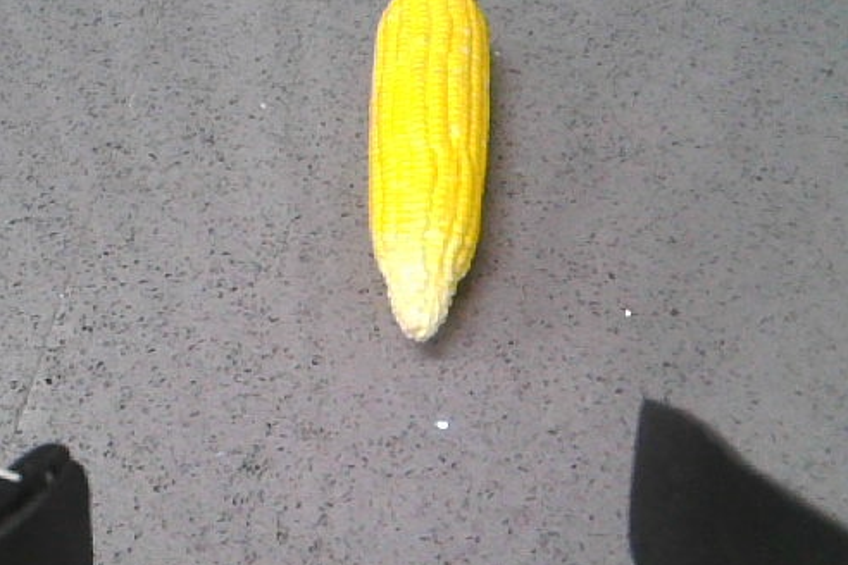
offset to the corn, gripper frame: Right by 2.7 cm; up by 1.6 cm; forward by 24.2 cm
